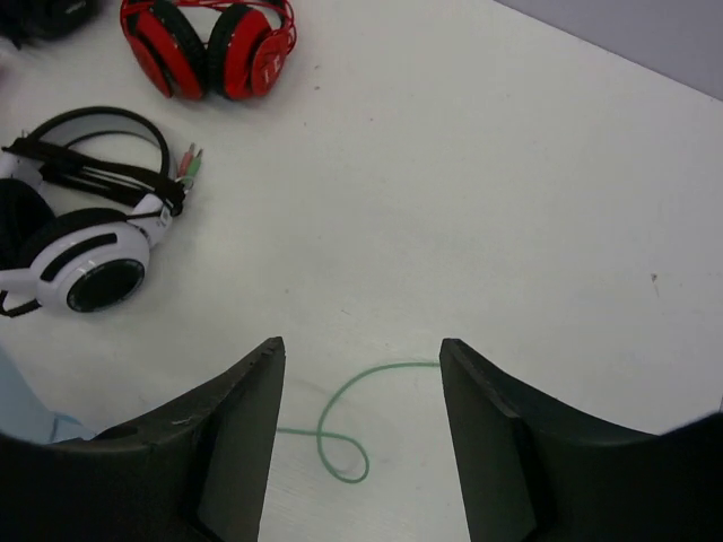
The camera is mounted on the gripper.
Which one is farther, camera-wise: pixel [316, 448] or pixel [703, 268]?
Pixel [703, 268]
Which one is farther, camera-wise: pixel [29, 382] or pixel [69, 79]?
Pixel [69, 79]
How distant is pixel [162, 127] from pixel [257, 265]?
Approx. 7.3 inches
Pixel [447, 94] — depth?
Approx. 19.9 inches
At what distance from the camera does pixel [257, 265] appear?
Approx. 17.6 inches
